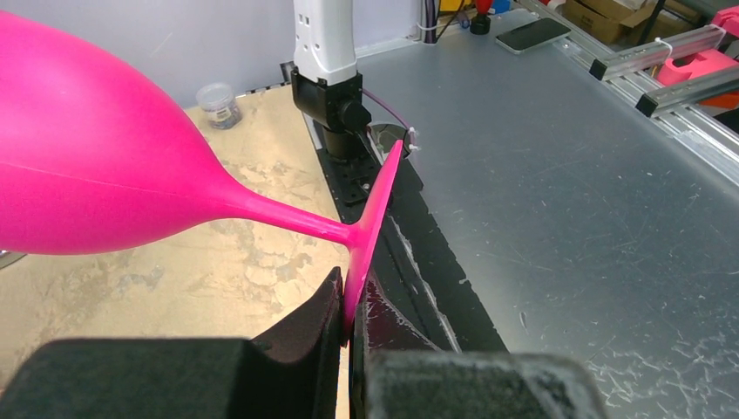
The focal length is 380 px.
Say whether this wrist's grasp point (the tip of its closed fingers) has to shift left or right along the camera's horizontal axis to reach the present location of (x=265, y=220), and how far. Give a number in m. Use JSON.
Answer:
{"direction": "left", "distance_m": 0.030}

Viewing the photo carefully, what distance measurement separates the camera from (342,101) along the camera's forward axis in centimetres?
45.0

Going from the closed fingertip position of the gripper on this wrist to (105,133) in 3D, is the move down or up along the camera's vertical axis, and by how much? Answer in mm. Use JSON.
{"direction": "up", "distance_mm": 48}

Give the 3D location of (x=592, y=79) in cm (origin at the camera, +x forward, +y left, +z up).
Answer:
(65.7, -38.5, 23.6)

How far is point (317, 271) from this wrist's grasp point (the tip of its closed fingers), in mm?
320

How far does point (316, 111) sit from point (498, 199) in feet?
0.864

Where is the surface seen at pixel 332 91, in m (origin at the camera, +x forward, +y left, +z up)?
(0.432, 0.049, 0.141)

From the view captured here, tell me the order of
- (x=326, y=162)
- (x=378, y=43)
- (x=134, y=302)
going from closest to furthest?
(x=134, y=302), (x=326, y=162), (x=378, y=43)

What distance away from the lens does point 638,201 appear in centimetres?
48.8

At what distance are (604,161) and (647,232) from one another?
0.125 metres

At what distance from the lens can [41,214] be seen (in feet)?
0.342

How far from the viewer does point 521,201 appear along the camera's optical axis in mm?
498

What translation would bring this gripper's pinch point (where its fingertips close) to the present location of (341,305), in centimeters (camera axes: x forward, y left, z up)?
(-3.9, 0.2, -0.2)

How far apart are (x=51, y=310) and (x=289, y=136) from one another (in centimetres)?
38.8

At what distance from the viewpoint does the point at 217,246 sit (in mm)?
490

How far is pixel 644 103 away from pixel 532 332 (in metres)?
0.446

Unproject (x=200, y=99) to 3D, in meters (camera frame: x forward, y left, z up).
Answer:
(0.612, 0.287, 0.188)

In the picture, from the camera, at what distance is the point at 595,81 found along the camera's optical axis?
0.654 meters

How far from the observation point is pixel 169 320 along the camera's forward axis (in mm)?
429

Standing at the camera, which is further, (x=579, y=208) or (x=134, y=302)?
(x=579, y=208)

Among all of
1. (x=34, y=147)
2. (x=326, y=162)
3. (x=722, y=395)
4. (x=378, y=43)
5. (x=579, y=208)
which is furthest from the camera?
(x=378, y=43)

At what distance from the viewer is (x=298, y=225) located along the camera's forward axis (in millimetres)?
131

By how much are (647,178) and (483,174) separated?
0.222 m

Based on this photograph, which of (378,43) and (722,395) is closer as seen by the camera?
(722,395)

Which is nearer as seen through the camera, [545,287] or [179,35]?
[545,287]

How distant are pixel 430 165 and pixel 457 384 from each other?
53.0 cm

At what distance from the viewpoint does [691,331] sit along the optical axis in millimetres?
381
